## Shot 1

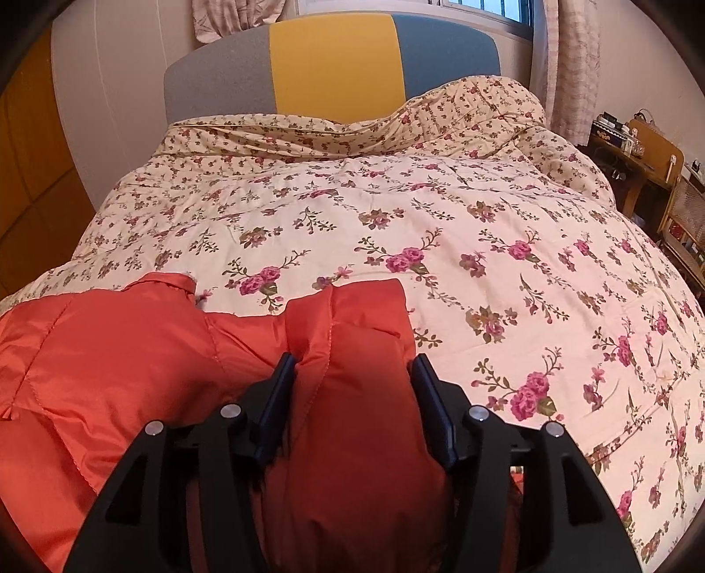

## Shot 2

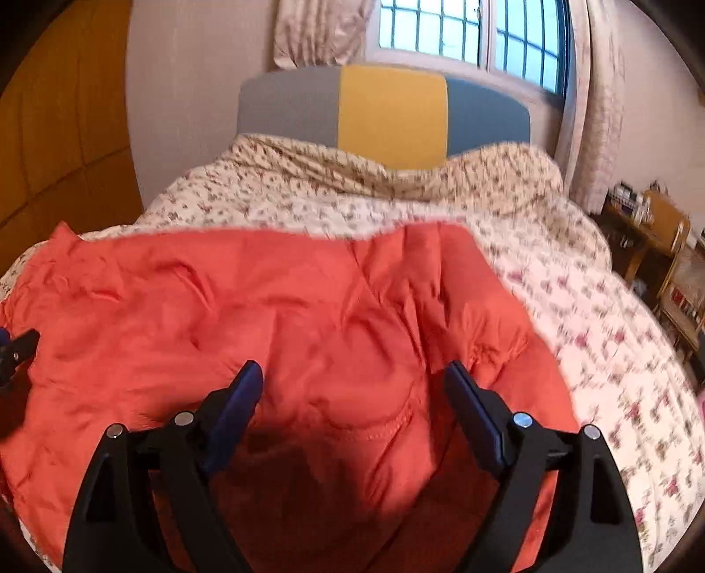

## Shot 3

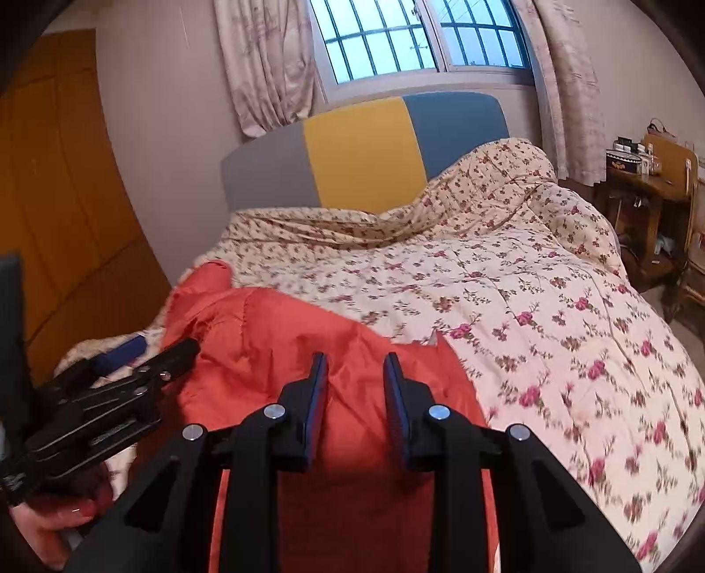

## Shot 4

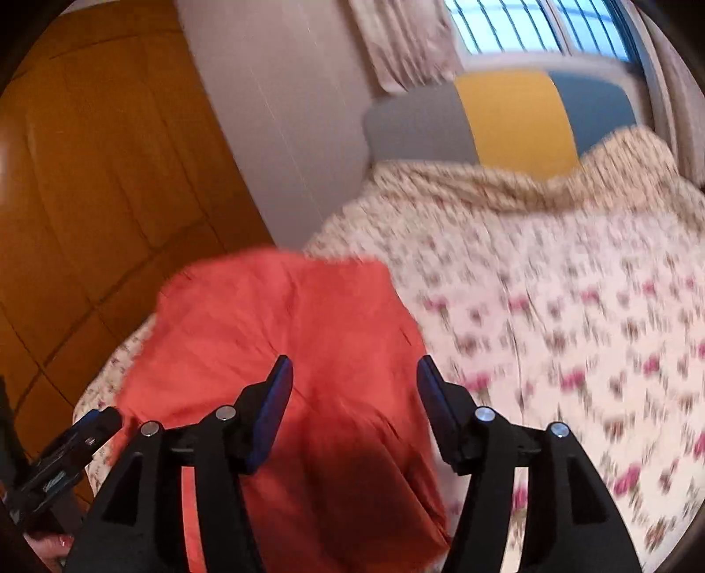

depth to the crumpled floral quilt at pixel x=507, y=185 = 0.683 m
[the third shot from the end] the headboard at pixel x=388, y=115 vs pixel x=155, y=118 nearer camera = The headboard at pixel x=388, y=115
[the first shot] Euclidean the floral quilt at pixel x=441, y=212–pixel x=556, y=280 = 0.115 m
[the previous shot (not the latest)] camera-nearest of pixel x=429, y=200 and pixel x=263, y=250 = Pixel x=429, y=200
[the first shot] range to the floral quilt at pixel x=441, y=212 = 0.221 m
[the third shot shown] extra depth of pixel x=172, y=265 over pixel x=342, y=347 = 1.429 m
